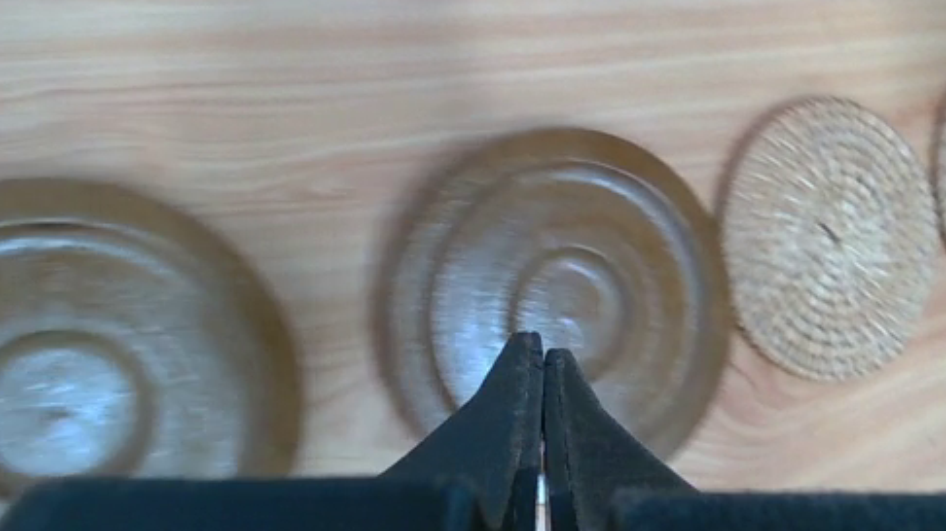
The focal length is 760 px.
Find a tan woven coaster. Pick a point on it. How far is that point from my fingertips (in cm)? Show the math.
Where the fingertips would meet: pixel (541, 356), depth ≈ 14.9 cm
Tan woven coaster: pixel (830, 214), depth ≈ 26.6 cm
Forward = object depth - fingertip depth = 26.6 - 14.9 = 11.7 cm
Right of the fingertips ≈ 10.1 cm
Down from the fingertips ≈ -3.5 cm
Straight-line distance = √(forward² + right² + down²) = √(11.7² + 10.1² + (-3.5)²) = 15.8 cm
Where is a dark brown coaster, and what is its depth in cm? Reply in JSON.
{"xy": [561, 234], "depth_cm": 22.3}
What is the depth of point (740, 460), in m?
0.257
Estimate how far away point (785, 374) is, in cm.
26.4
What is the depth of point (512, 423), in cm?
9.8
